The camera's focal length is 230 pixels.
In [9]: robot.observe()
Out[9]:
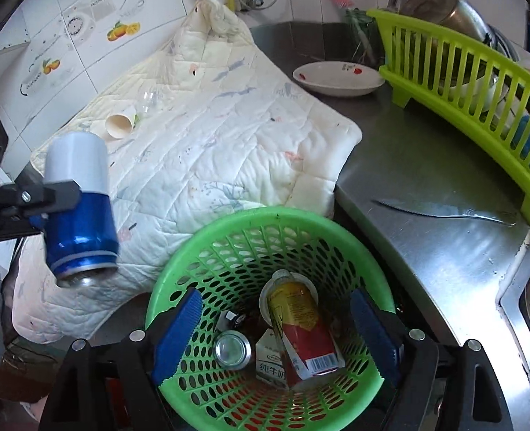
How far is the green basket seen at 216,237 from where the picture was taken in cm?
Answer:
28.1cm
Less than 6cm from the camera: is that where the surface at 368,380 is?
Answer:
no
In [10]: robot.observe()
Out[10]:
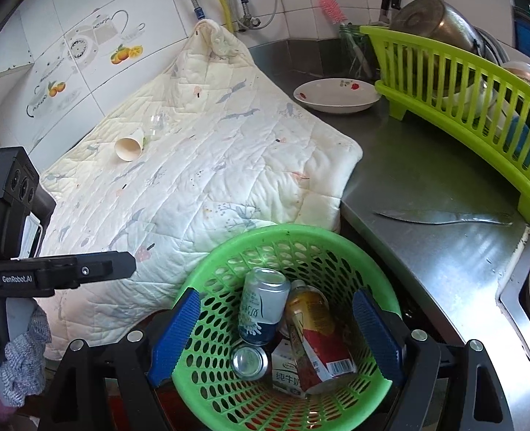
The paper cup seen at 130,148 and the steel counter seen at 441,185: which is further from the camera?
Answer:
the paper cup
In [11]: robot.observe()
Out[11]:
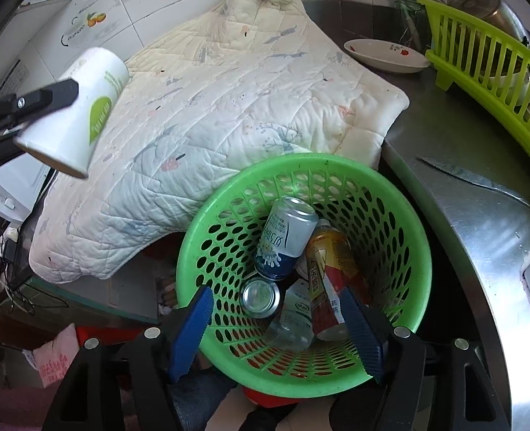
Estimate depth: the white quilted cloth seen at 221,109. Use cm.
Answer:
31.3cm
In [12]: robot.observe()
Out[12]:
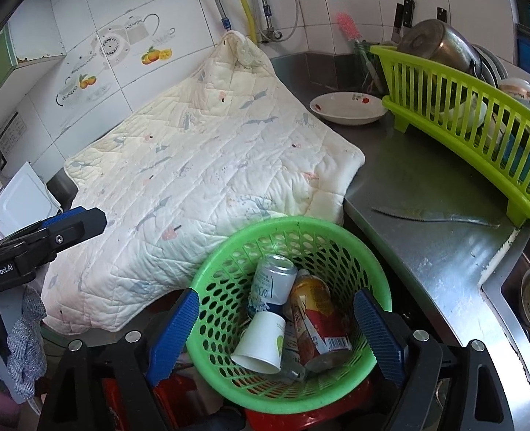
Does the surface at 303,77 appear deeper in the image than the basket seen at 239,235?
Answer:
yes
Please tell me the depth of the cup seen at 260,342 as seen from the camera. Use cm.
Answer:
27.7cm
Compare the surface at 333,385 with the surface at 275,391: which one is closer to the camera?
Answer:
the surface at 333,385
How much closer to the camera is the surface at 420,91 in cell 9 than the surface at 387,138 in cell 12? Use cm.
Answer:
14.0cm
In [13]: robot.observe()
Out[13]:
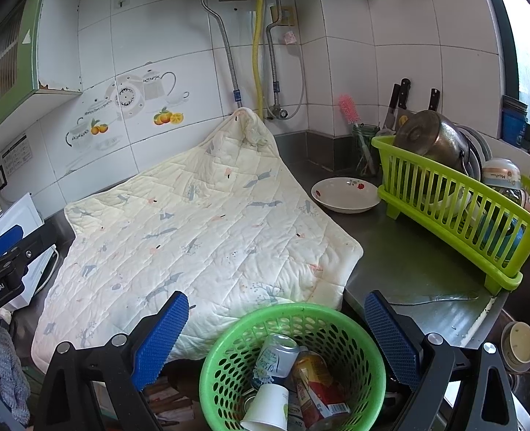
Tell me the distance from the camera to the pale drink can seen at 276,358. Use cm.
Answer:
32.3cm
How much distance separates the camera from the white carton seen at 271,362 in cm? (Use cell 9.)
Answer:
27.8cm
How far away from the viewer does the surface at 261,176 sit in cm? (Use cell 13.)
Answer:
66.2cm
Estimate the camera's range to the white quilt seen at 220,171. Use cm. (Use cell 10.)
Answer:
33.4cm
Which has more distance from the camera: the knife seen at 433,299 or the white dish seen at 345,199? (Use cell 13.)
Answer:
the white dish
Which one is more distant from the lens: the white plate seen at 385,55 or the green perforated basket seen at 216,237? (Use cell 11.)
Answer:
the white plate
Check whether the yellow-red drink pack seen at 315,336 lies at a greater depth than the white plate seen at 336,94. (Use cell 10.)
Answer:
no
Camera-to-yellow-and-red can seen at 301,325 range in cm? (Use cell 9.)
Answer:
24.4cm
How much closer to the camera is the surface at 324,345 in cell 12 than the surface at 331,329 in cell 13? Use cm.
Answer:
9.4cm
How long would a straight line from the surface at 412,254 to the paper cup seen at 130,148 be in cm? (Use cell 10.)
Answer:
61.2cm
